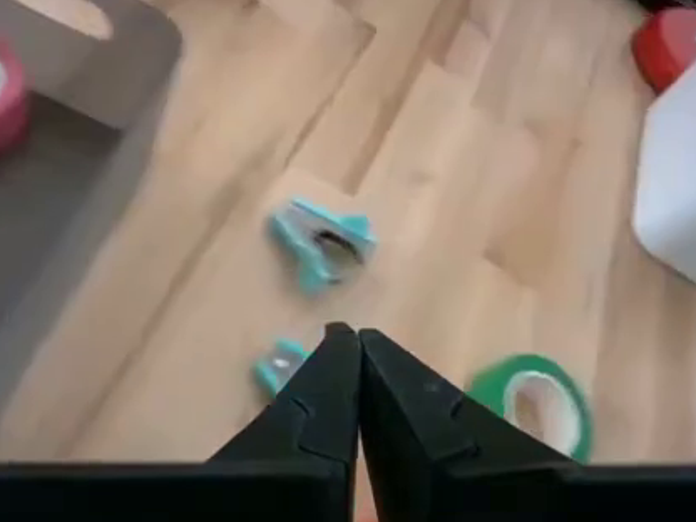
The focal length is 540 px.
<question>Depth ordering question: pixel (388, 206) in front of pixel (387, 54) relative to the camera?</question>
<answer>Yes</answer>
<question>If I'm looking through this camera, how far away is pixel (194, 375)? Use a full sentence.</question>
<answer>The z-distance from the camera to pixel (194, 375) is 0.27 m.</answer>
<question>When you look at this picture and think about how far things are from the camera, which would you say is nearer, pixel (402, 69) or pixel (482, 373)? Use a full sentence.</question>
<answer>Comparing pixel (402, 69) and pixel (482, 373), the smaller distance from the camera belongs to pixel (482, 373).</answer>
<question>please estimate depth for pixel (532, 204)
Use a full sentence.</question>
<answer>The camera's distance to pixel (532, 204) comes out to 0.44 m.</answer>
